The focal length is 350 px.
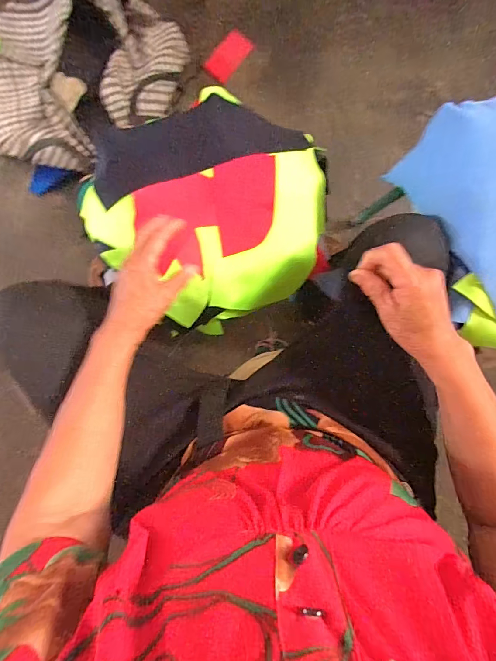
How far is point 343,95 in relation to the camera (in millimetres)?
914

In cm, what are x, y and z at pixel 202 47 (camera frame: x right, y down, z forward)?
(-10.9, -68.3, 84.5)

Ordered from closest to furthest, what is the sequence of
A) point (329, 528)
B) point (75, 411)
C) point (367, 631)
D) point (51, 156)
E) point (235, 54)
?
point (367, 631) → point (329, 528) → point (75, 411) → point (51, 156) → point (235, 54)

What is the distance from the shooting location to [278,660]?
165mm

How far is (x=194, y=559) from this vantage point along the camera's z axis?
23.8 cm

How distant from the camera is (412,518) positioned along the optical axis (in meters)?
0.255

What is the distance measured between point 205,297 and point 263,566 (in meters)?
0.381

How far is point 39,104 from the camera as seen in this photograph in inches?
30.12

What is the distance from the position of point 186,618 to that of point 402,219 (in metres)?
0.469

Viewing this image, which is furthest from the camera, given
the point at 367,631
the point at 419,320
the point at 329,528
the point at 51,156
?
the point at 51,156

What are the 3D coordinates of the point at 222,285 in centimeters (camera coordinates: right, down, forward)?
(-3.9, -6.8, 53.3)

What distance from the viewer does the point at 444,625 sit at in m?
0.185

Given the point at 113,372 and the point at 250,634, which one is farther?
the point at 113,372

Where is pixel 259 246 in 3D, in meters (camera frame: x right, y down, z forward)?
(0.018, -0.127, 0.531)

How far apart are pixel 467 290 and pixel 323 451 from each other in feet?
0.827

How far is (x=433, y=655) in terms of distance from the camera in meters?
0.169

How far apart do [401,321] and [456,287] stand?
0.404ft

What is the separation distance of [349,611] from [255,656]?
0.176 ft

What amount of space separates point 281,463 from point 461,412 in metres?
0.185

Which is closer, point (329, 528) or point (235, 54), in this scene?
point (329, 528)

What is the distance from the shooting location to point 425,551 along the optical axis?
9.03 inches

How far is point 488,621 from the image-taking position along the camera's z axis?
0.193 meters
